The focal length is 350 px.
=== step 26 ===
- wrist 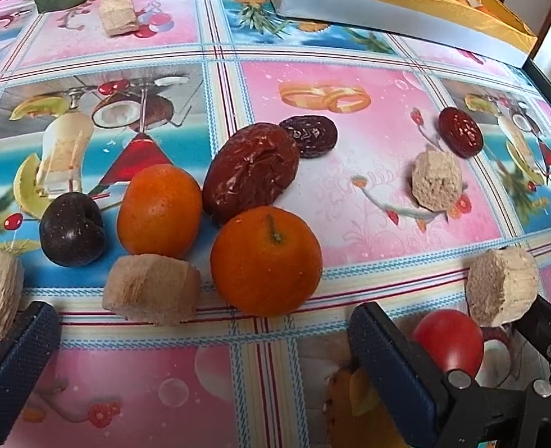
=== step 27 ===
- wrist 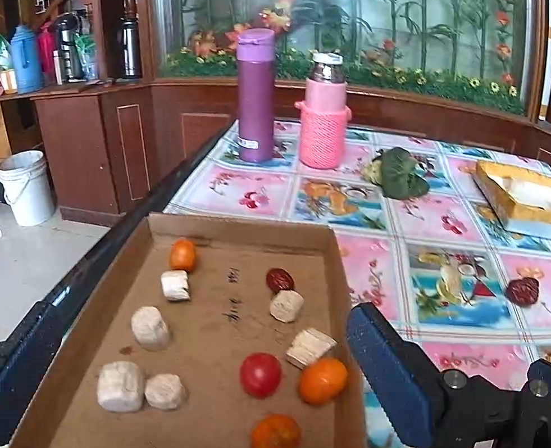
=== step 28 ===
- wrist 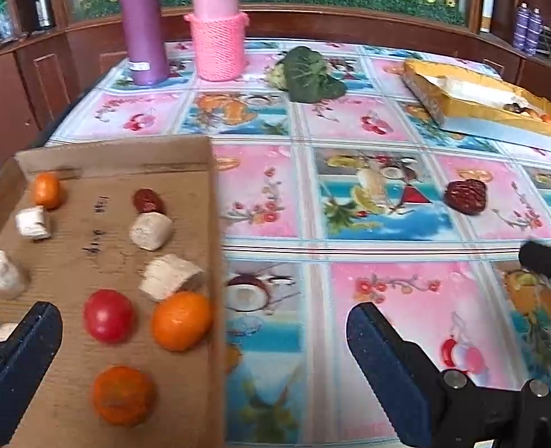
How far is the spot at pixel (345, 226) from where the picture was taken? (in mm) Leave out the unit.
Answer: 277
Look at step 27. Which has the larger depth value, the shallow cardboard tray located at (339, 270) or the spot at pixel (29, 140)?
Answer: spot at pixel (29, 140)
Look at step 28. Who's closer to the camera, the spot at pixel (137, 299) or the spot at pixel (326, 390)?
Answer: spot at pixel (326, 390)
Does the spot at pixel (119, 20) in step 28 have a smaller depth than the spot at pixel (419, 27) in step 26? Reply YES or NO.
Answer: NO
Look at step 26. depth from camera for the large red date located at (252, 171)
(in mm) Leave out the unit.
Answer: 121
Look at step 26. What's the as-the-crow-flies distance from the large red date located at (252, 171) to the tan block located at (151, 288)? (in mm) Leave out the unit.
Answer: 54
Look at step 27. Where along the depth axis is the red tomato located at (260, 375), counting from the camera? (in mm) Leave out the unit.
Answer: 222
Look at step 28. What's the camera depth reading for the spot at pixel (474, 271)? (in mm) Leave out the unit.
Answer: 248
